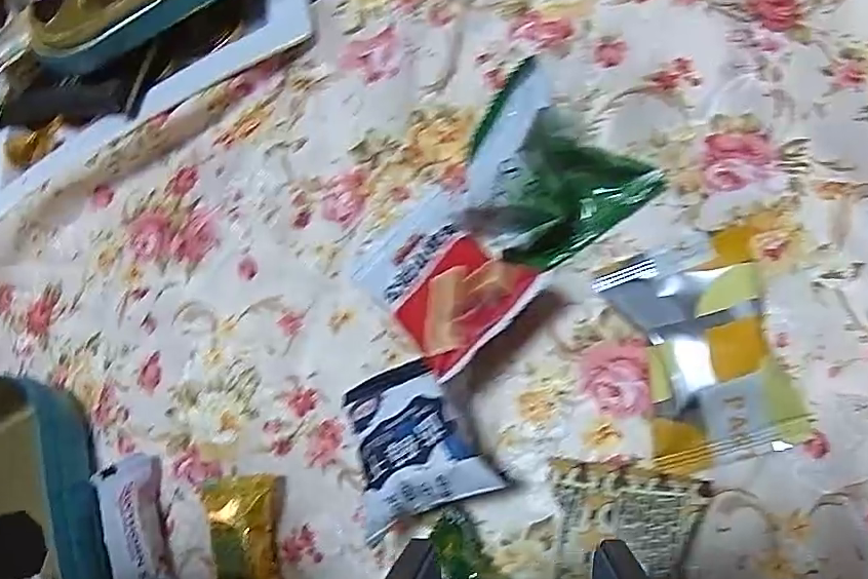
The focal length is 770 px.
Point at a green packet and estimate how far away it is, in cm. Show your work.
Location: (544, 195)
Opposite edges: (480, 123), (604, 234)
Size in pixels = √((604 - 480)² + (234 - 123)²) = 166 px
Real size ≈ 5.8 cm
Distance from the camera = focal length · real size / size in pixels = 770 · 5.8 / 166 = 26.9 cm
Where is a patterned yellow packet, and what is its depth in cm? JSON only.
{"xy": [242, 505], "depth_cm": 26.9}
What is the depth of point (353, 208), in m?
0.295
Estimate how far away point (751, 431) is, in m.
0.239
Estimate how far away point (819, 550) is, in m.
0.223
